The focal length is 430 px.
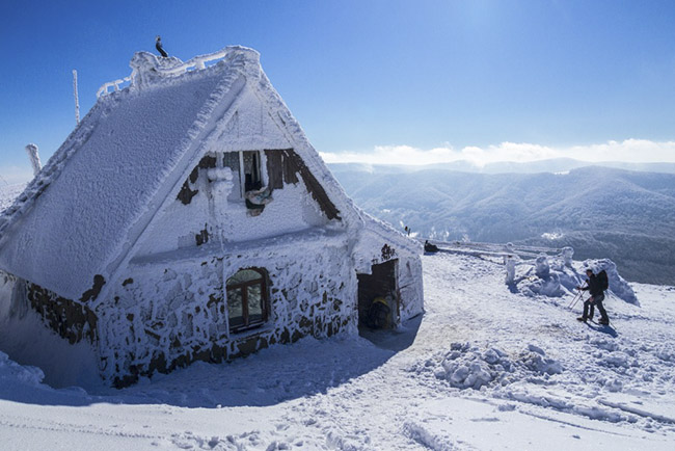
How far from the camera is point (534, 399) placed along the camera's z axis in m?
6.79

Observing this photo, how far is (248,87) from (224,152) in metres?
1.45

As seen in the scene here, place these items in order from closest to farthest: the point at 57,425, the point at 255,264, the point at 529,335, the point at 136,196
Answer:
the point at 57,425
the point at 136,196
the point at 255,264
the point at 529,335

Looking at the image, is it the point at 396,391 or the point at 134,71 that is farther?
the point at 134,71

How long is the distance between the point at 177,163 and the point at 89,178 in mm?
3176

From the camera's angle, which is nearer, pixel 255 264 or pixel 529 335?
pixel 255 264

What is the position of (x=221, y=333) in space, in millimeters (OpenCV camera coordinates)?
(-2503, 2324, 9234)

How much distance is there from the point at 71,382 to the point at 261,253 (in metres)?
4.29

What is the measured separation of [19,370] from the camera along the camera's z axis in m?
5.49

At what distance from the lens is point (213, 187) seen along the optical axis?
8.91 metres

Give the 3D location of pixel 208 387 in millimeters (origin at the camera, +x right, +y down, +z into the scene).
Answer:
(-2261, 2824, 7469)

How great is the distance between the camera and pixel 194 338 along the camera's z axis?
29.0 ft

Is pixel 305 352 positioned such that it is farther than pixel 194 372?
Yes

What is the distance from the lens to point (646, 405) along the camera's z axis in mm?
6629

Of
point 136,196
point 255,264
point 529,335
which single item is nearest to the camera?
point 136,196

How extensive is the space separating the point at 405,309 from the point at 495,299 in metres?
4.77

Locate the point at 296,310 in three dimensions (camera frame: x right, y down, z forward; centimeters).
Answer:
(-100, 207, 1045)

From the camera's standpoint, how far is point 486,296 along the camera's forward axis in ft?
55.5

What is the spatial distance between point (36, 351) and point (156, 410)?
5.55 metres

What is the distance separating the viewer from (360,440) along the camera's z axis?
17.8 ft

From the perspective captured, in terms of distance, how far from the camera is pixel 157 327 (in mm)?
8367

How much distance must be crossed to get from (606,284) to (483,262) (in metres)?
9.09

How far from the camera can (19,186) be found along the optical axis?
25.1 m
